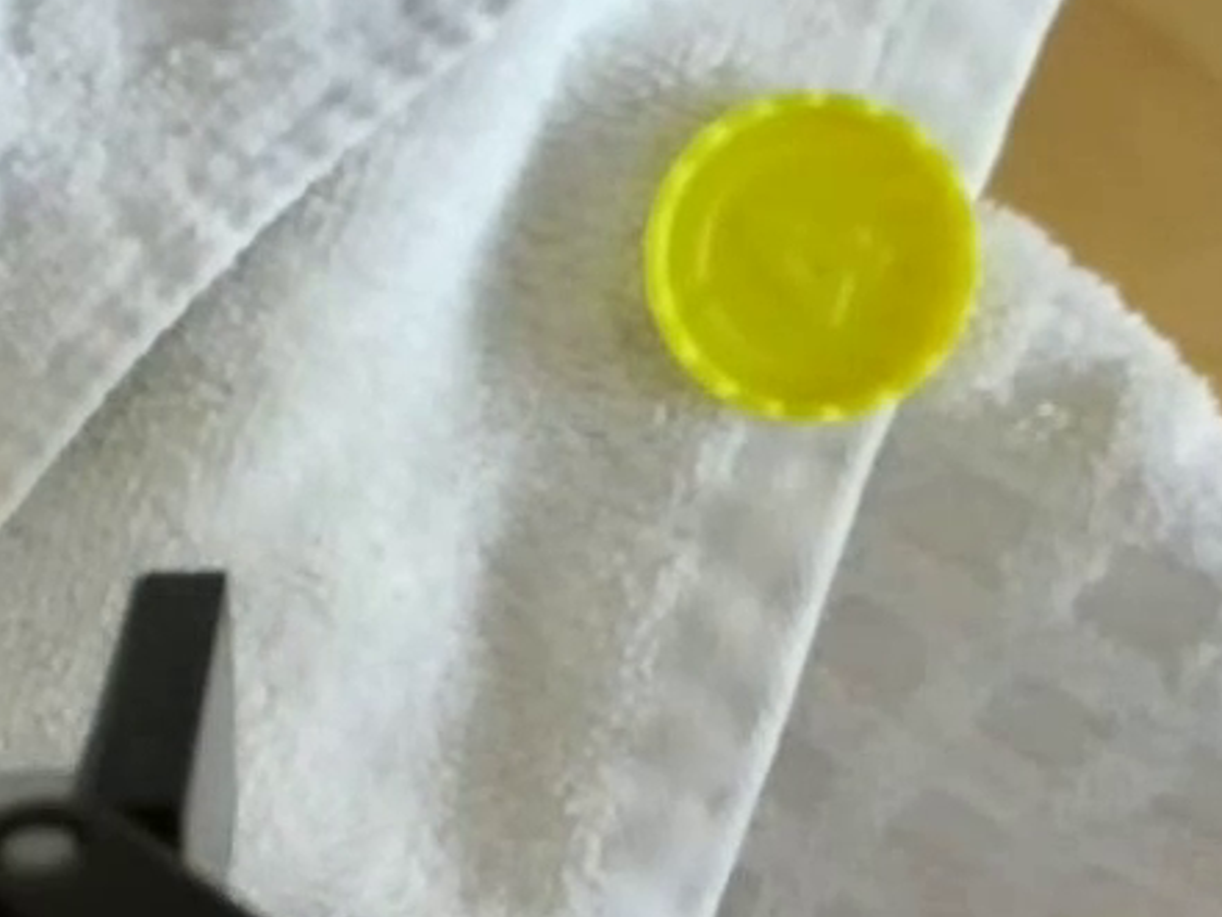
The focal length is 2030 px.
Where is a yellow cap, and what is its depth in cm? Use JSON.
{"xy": [804, 247], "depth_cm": 18.9}
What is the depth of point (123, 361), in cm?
17.7
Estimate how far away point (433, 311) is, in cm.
19.0
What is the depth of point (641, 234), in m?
0.194
